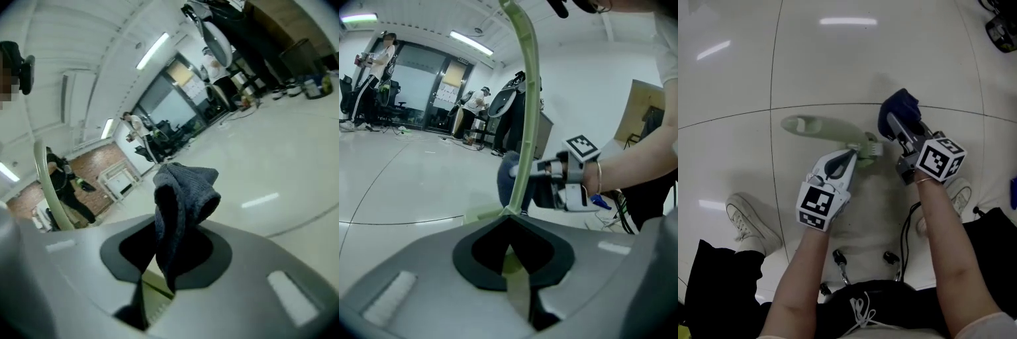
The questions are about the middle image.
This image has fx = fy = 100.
Operator: Give me the depth of the toilet brush at pixel (527, 99). Report lengths in feet. Digits only.
Robot: 0.3
Operator: Depth reading at pixel (488, 153) in feet? Digits only.
Robot: 4.7
Operator: What's the camera depth reading for pixel (497, 159) in feet? Digits only.
Robot: 3.8
